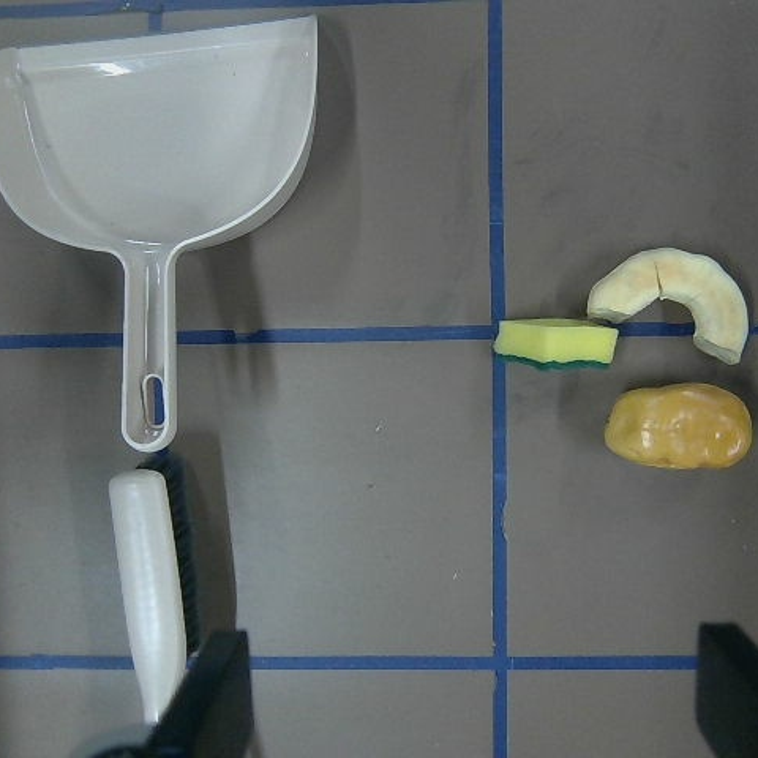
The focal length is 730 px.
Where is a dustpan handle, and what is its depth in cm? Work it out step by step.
Location: (149, 322)
Opposite edges: (149, 253), (149, 450)
Size in the image = 450 - 253 = 197 px
Actual size ≈ 12.4 cm
Depth = focal length × actual size / size in the image = 730 × 12.4 / 197 = 45.9 cm
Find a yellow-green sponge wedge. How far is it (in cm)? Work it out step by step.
Location: (545, 343)
Opposite edges: (495, 344), (615, 344)
Size in the image = 615 - 495 = 120 px
Actual size ≈ 8.0 cm
Depth = focal length × actual size / size in the image = 730 × 8.0 / 120 = 48.7 cm
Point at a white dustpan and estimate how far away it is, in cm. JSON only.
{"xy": [146, 150], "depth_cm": 52.6}
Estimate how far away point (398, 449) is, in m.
0.530
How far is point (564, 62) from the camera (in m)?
0.516
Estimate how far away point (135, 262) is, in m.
0.458
